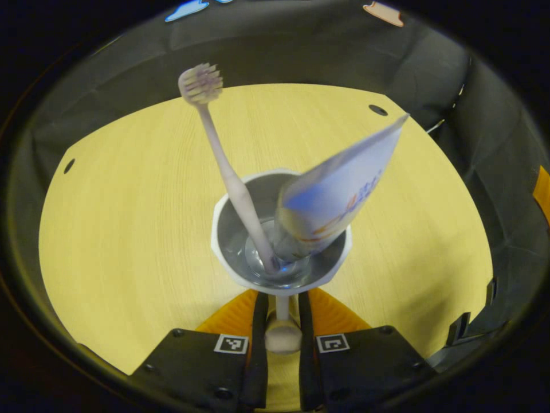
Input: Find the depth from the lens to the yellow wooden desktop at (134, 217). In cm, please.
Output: Roughly 21.6 cm.
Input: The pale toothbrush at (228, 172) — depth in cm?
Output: About 10.0 cm.
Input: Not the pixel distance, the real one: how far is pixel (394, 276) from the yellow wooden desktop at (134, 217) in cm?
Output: About 38.8 cm, straight-line.
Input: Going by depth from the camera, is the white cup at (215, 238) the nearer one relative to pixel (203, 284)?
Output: Yes
